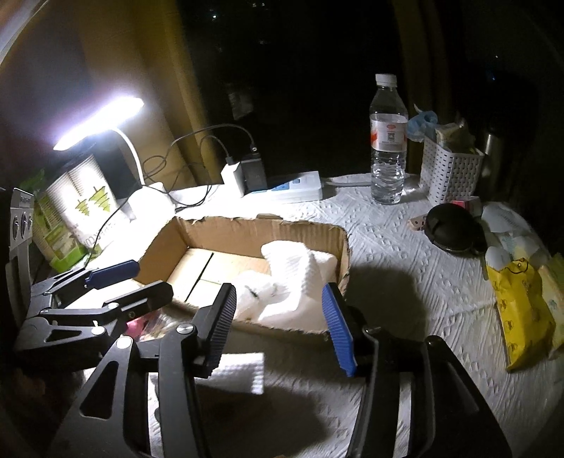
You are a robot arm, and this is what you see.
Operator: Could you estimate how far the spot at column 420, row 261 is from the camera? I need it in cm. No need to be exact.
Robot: 25 cm
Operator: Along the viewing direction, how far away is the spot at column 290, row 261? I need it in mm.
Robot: 233 mm
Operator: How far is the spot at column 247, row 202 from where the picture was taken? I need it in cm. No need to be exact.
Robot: 41 cm
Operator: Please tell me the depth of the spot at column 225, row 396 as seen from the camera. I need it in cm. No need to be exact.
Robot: 17 cm
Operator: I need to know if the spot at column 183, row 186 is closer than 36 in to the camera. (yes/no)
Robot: yes
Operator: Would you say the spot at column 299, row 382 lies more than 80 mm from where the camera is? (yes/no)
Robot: yes
